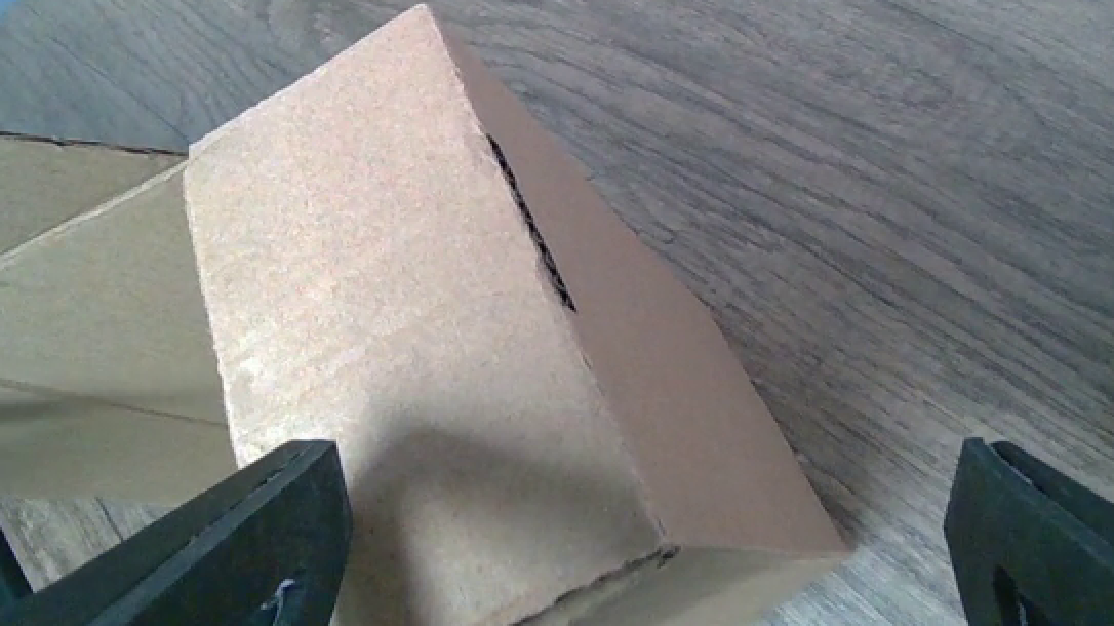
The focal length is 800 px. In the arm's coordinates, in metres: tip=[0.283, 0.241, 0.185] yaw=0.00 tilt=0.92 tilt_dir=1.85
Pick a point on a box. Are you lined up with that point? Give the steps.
Box: at (583, 497)
Going straight down, the gripper lands at: (649, 488)
Error right in the image ~ -0.004 m
Error up in the image ~ -0.002 m
Image right, in the arm's axes = (cos(yaw), sin(yaw)) = (cos(0.00), sin(0.00)) = (1.000, 0.000)
Image up, in the arm's axes = (-sin(yaw), cos(yaw)) = (0.000, 1.000)
Move = error right * image right + error up * image up = -0.004 * (1.000, 0.000) + (-0.002) * (0.000, 1.000) = (-0.004, -0.002) m
Goal = tip + move = (0.283, 0.241) + (-0.004, -0.002) = (0.279, 0.239) m
Distance to move = sqrt((-0.004)**2 + (-0.002)**2) = 0.004 m
Lined up (within 0.02 m)? 0.004 < 0.02, so yes
